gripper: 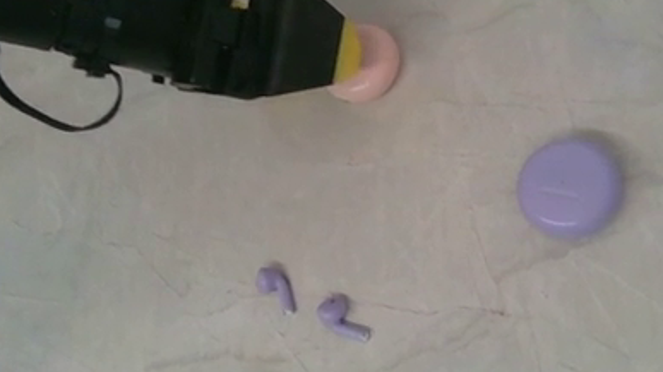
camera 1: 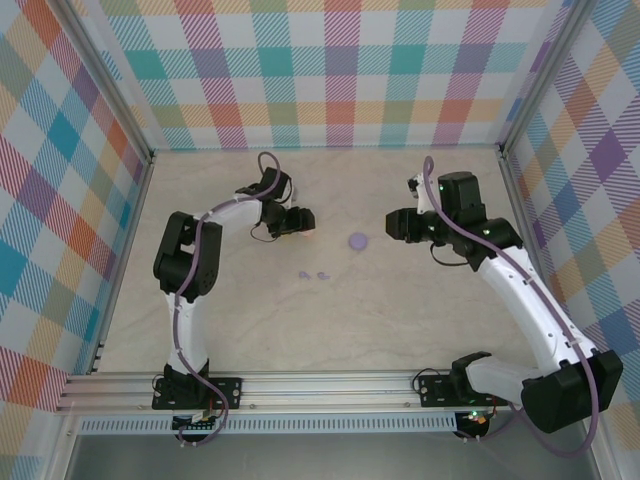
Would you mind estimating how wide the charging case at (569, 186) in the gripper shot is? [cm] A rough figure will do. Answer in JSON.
{"result_cm": 5}
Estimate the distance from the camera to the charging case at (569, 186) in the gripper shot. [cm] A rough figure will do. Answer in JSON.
{"result_cm": 32}
